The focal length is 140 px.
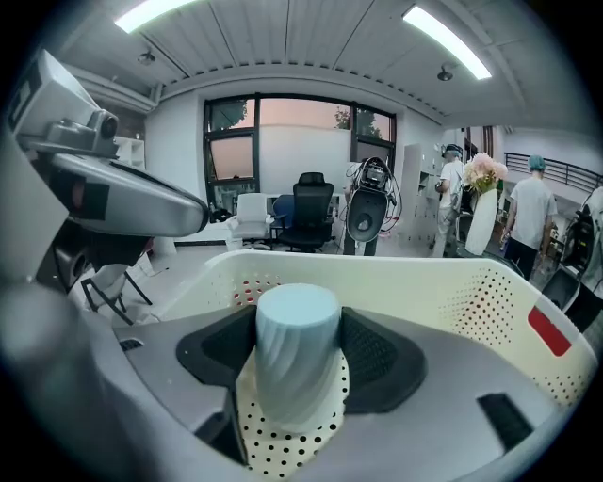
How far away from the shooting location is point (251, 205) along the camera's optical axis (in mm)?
2064

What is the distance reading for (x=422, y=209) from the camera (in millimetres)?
2019

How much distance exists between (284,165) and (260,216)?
1002 mm

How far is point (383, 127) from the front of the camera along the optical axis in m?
2.142

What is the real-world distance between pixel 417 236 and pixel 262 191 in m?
2.938

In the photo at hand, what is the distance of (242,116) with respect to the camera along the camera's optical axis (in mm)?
1868

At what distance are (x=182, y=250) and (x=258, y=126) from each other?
8.099ft

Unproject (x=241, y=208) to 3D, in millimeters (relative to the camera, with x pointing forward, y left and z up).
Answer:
(2048, 907, 476)

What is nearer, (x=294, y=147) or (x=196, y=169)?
(x=196, y=169)

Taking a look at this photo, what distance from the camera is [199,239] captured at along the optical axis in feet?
7.194

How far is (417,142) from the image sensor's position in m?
1.973

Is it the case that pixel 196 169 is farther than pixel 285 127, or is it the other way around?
pixel 285 127

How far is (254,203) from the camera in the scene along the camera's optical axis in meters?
2.068

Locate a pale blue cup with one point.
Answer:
(296,350)

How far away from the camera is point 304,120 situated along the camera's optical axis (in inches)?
79.81

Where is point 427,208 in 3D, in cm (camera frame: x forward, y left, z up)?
(201.9, -224.4, 55.7)

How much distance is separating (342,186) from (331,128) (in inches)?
42.69
